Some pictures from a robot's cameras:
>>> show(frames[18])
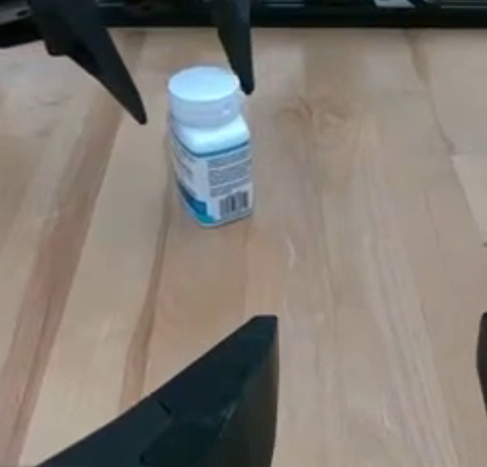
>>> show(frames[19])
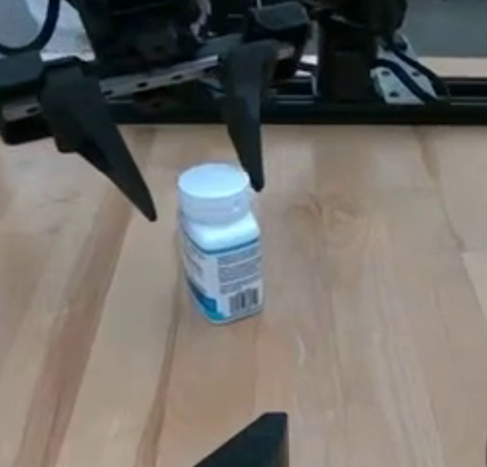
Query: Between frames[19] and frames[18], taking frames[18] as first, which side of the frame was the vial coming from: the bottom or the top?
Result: The top
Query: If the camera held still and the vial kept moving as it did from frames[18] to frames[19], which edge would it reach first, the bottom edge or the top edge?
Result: The bottom edge
